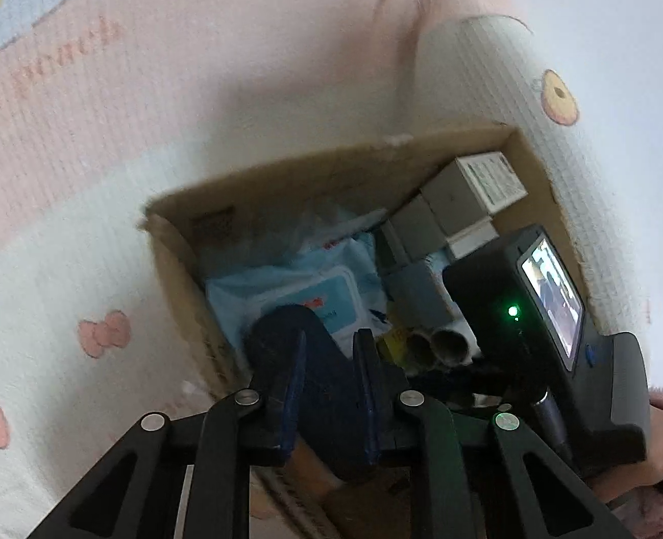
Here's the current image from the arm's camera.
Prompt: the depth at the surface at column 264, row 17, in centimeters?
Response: 22.5 centimetres

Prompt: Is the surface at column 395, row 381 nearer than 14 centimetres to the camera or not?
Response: yes

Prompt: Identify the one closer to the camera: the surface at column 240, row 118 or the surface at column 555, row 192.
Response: the surface at column 555, row 192

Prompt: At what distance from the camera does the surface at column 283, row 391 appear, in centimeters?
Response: 8.6 centimetres

